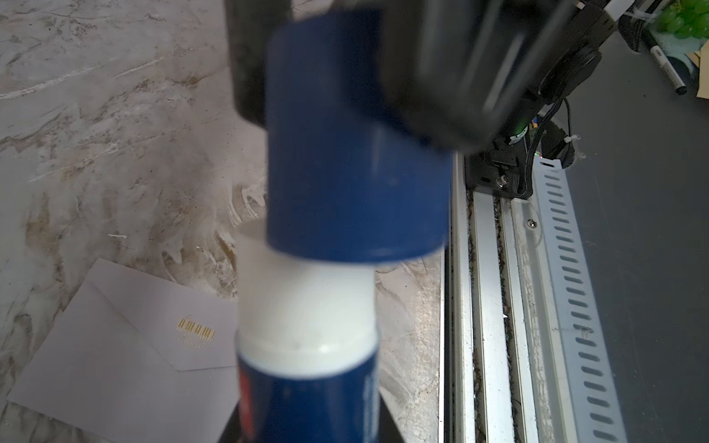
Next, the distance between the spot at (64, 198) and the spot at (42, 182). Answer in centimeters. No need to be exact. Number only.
3
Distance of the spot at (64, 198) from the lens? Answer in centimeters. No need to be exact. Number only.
27
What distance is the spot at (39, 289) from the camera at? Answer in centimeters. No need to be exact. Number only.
23
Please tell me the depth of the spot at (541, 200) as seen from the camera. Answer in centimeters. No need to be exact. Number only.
37
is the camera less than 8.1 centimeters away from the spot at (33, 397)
no
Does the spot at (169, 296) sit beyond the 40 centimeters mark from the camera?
no
